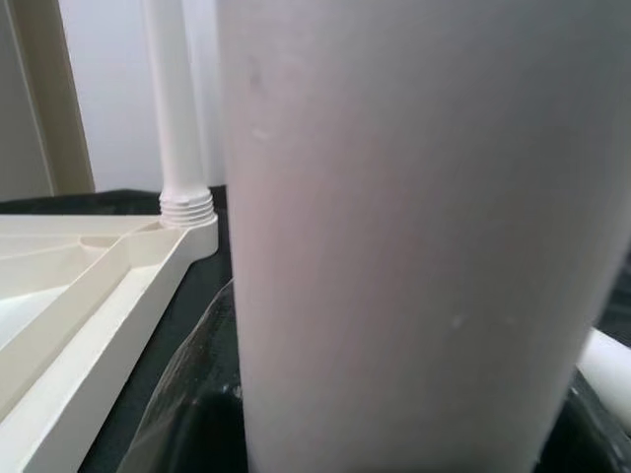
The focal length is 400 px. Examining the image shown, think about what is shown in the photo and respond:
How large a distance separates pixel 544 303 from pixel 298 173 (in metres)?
0.037

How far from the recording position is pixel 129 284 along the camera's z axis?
30.8 cm

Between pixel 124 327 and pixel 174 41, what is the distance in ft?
0.792

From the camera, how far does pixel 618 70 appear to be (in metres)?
0.043

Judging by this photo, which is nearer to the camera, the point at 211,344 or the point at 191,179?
the point at 211,344

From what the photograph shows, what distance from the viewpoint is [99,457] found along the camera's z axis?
16.2cm

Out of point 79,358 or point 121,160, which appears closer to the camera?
point 79,358

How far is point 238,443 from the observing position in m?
0.060

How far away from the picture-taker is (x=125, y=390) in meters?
0.200

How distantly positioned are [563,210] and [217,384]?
0.172 feet

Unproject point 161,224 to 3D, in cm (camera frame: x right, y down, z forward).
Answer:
(-13.7, -0.8, 35.2)

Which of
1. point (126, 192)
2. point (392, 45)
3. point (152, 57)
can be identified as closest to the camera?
point (392, 45)

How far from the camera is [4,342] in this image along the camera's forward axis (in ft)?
0.764

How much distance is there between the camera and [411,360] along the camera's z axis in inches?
2.16

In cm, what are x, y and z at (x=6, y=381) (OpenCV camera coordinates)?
(-15.1, 7.3, 19.2)

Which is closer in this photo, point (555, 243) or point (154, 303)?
point (555, 243)

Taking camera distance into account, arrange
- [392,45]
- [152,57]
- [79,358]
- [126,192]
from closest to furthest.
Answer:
[392,45], [79,358], [152,57], [126,192]

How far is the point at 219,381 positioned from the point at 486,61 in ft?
0.179

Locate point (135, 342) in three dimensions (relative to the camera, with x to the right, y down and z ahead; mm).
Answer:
(-101, 62, 221)

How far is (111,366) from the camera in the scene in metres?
0.196

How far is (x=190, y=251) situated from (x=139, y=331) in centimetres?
11.6

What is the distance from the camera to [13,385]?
0.194 metres

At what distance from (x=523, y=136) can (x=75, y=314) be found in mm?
280
